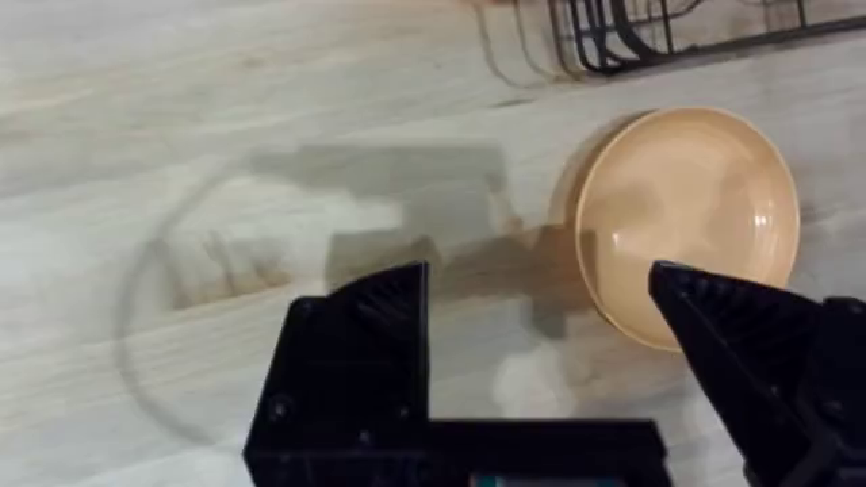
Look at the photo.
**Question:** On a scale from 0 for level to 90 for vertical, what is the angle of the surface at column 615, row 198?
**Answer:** 1 deg.

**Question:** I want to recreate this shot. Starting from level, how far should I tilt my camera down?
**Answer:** 80 deg.

